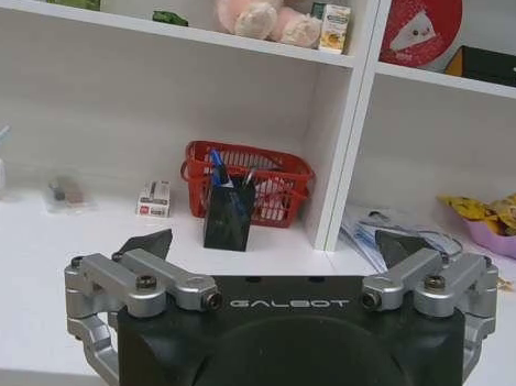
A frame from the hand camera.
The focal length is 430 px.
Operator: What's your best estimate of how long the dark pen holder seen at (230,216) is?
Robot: 113 millimeters
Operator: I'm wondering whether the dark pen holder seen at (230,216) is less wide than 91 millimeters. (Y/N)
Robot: Y
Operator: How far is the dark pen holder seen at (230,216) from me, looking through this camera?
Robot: 650 millimeters
